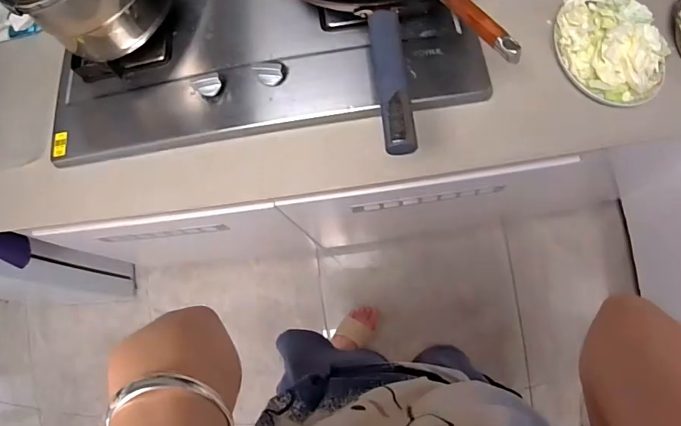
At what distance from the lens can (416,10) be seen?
651mm

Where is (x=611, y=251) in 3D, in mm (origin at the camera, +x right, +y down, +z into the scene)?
(927, 154, 1429)

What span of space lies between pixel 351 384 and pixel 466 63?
1.546ft

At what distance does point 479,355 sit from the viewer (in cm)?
148.7

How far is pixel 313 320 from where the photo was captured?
1.474m

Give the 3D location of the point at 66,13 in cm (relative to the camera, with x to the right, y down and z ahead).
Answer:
(-38.4, -25.9, 52.3)

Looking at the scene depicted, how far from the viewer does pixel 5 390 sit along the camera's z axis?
5.105ft

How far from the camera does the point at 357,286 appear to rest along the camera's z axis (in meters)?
1.511

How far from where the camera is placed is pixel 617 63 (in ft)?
1.830

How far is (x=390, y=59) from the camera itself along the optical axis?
46.2 cm

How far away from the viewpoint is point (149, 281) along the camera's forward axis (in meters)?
1.536

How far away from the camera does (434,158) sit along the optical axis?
0.649 m

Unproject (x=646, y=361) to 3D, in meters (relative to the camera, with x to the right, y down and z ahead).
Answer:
(0.146, 0.077, 0.185)
